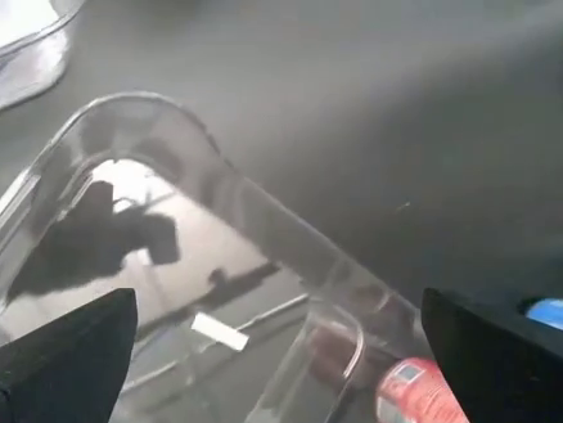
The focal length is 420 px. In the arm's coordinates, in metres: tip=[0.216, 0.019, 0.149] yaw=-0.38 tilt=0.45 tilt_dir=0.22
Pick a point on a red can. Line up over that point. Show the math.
Red can: at (420, 415)
Going straight down, the gripper lands at: (159, 241)
Offset right in the image: about 0.155 m
Offset up in the image: about -0.114 m
Image right, in the arm's axes = (cos(yaw), sin(yaw)) = (cos(-0.38), sin(-0.38)) = (0.929, -0.371)
Image up, in the arm's axes = (-sin(yaw), cos(yaw)) = (0.371, 0.929)
Move = offset right * image right + offset up * image up = 0.155 * (0.929, -0.371) + (-0.114) * (0.371, 0.929) = (0.102, -0.163) m
Goal = tip + move = (0.216, 0.019) + (0.102, -0.163) = (0.318, -0.144) m
Distance to move = sqrt(0.102^2 + (-0.163)^2) = 0.192 m
Already lined up (within 0.02 m)? 0.192 >= 0.02, so no
